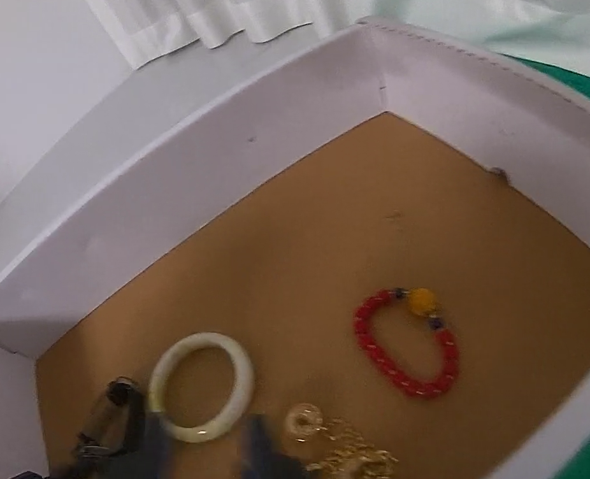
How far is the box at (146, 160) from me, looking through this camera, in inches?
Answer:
10.7 inches.
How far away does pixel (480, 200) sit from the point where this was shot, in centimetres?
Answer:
27.8 centimetres.
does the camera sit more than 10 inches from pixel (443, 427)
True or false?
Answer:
False.
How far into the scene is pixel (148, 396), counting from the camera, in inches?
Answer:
9.7 inches.
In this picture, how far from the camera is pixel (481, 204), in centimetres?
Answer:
27.5 centimetres.
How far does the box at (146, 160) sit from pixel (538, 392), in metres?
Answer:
0.300 metres.
